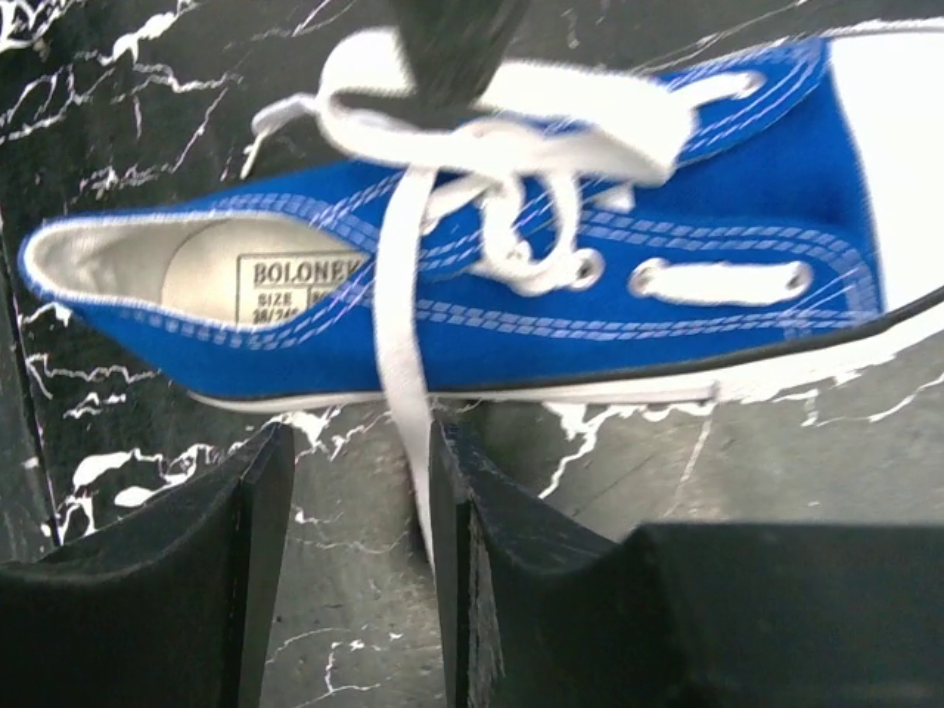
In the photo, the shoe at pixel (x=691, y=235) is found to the right of the gripper.
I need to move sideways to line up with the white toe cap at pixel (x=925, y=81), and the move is 13cm to the right.
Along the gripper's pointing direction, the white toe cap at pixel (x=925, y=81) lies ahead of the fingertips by 6cm.
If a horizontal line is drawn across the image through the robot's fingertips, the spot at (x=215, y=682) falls below it.
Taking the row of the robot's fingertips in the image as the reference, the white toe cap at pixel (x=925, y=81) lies above it.
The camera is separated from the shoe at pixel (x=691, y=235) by 14cm.
